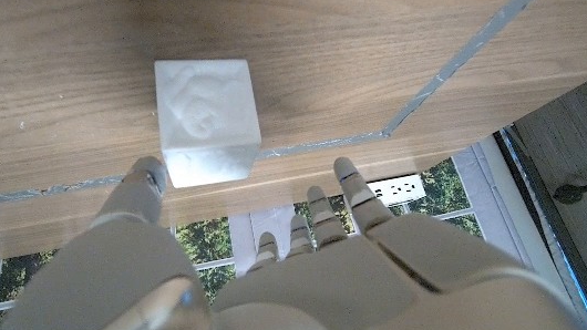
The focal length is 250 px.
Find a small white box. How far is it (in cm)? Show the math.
Pixel: (208, 120)
Edge pixels: (160, 125), (255, 115)
Size in the image = √((255 − 160)² + (125 − 115)²) = 96 px
Actual size ≈ 5.1 cm
Depth = focal length × actual size ÷ size in the image = 250 × 5.1 ÷ 96 = 13.3 cm
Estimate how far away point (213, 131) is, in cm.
13.0
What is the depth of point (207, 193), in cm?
36.5
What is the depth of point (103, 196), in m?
0.30
